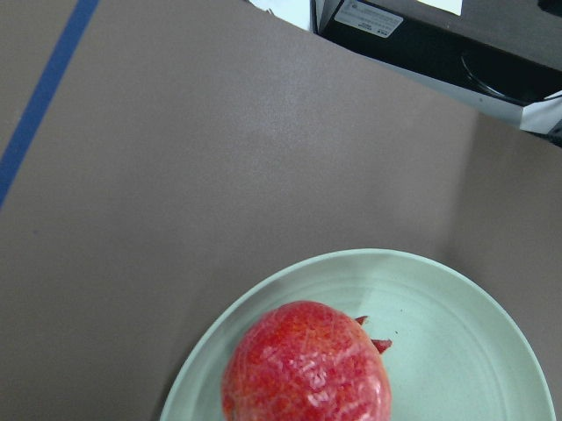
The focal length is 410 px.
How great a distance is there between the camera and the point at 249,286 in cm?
24.1

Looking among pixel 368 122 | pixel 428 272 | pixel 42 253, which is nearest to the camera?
pixel 42 253

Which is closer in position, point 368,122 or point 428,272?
point 428,272

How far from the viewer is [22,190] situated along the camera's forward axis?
8.75 inches

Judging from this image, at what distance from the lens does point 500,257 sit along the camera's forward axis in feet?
0.91

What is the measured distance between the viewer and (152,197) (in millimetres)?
237

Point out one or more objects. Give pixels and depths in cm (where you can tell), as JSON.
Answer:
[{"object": "green plate", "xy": [456, 315], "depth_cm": 24.9}, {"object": "pomegranate", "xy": [306, 363]}]

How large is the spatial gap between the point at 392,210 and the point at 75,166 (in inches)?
7.64

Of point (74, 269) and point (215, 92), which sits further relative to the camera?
point (215, 92)

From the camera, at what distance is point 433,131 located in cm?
28.0

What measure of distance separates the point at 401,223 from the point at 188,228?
136mm

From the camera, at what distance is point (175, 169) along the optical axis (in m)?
0.24

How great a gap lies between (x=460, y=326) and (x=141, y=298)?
0.628 ft

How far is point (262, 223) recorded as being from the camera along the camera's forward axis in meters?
0.25

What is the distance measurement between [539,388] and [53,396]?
0.905ft

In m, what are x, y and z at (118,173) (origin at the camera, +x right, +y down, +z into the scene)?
(-0.094, -0.021, 0.236)

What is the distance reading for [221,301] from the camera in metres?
0.24

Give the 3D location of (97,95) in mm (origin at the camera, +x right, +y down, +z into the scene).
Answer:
(-109, -67, 239)
